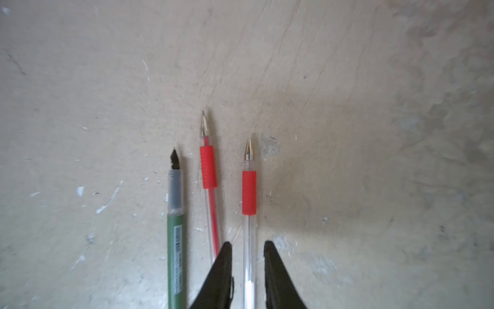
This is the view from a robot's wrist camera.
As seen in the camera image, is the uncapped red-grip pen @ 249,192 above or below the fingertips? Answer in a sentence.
The uncapped red-grip pen @ 249,192 appears above the fingertips in the camera image.
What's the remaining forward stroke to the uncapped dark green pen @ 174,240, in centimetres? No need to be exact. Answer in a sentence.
Along where the gripper points, the separation between its tips and the uncapped dark green pen @ 174,240 is 2cm.
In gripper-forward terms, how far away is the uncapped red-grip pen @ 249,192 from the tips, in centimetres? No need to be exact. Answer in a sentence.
Along the tool axis, the uncapped red-grip pen @ 249,192 sits beyond the tool tip by 4cm.
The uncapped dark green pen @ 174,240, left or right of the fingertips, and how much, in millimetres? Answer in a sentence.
Lining my fingers up with the uncapped dark green pen @ 174,240 takes a sideways move of 50mm left.
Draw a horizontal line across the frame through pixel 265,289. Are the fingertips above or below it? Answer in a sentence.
The fingertips appear above pixel 265,289 in the frame.
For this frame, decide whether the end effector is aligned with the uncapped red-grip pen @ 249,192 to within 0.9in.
yes
